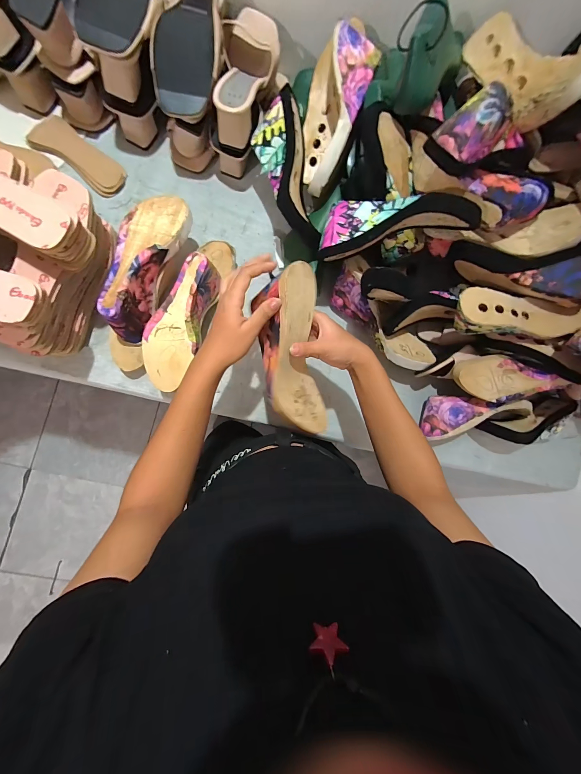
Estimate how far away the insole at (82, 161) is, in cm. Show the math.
Opposite edges: (35, 125), (123, 186)
True span across the view ~ 19.3 cm
Apparent span = sqrt((123 - 35)**2 + (186 - 125)**2) = 107 px
Focal length ~ 290 px
Depth = focal length * true span / apparent span = 290 * 19.3 / 107 = 52.3 cm
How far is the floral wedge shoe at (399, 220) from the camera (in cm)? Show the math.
Opposite edges: (320, 246), (481, 209)
True span across the view ~ 25.1 cm
Apparent span = sqrt((481 - 320)**2 + (246 - 209)**2) = 165 px
Depth = focal length * true span / apparent span = 290 * 25.1 / 165 = 44.1 cm
